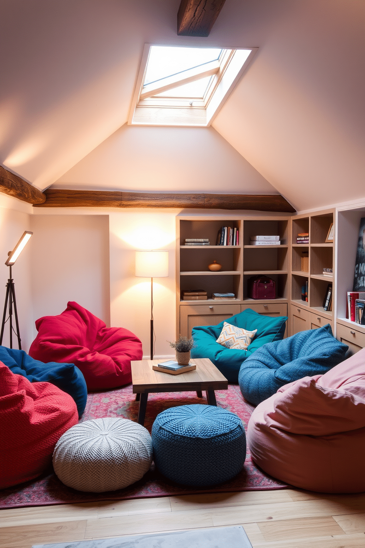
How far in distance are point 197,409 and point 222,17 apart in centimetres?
251

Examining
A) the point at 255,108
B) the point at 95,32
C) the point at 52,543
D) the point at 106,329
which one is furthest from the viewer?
the point at 106,329

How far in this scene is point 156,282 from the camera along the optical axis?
549cm

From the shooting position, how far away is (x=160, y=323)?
5.54 meters

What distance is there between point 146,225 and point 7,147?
2.48 meters

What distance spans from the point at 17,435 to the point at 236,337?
2.68 metres

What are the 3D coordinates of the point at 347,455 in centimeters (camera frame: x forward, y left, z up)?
(238, -92, -101)

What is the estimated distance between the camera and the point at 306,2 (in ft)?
7.88

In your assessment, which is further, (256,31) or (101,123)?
(101,123)

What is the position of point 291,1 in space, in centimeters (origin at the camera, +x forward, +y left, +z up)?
(245, -63, 156)

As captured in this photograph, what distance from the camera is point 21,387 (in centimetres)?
282

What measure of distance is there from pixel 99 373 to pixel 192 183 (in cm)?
260

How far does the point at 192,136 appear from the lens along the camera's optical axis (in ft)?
16.3

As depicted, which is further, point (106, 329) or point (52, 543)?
point (106, 329)

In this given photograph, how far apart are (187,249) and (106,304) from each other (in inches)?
51.1

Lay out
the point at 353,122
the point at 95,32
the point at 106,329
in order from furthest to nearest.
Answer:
the point at 106,329, the point at 353,122, the point at 95,32

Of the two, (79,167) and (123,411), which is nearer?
(123,411)

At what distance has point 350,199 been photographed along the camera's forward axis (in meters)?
4.05

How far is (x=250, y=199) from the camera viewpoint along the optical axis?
539 centimetres

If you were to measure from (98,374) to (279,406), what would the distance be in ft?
6.61

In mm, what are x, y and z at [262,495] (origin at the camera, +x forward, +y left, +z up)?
(2418, -455, -1253)

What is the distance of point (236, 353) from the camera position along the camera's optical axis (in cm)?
425

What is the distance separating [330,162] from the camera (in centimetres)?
384
